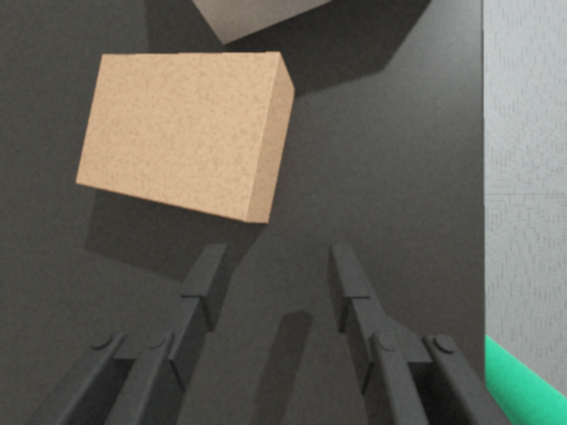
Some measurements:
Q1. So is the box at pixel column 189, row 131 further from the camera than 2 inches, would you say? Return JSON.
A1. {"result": true}

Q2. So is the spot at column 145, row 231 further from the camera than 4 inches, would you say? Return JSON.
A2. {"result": true}

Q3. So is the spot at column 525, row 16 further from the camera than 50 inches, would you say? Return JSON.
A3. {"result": false}

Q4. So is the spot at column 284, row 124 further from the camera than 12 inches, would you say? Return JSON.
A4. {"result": false}

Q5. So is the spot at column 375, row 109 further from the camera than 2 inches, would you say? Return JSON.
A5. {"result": true}

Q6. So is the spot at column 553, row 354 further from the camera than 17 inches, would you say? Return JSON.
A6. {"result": true}

